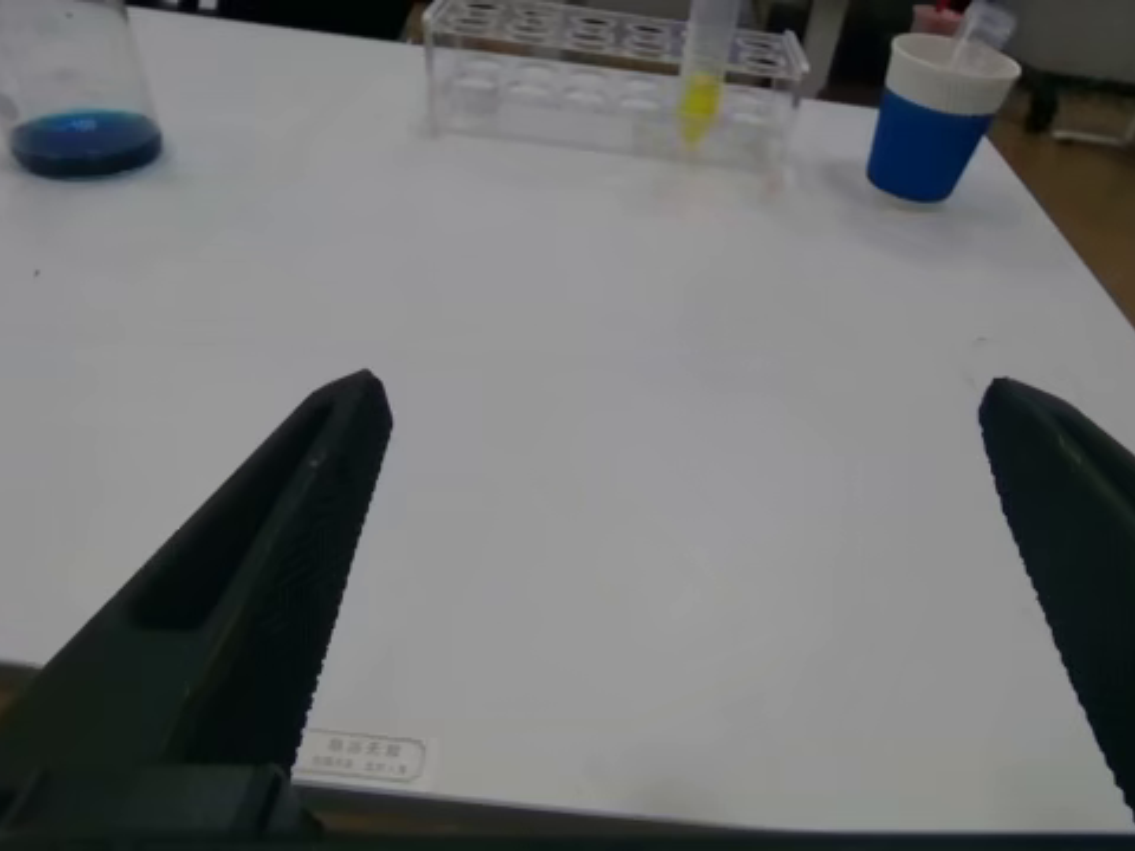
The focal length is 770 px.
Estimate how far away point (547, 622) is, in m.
0.26
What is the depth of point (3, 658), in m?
0.23
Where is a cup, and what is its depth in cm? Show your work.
Location: (951, 79)
Opposite edges: (881, 109), (985, 130)
Apparent size = sqrt((985 - 881)**2 + (130 - 109)**2) = 106 px
Actual size ~ 6.4 cm
Depth = focal length * actual size / apparent size = 770 * 6.4 / 106 = 46.5 cm
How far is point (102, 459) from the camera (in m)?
0.28
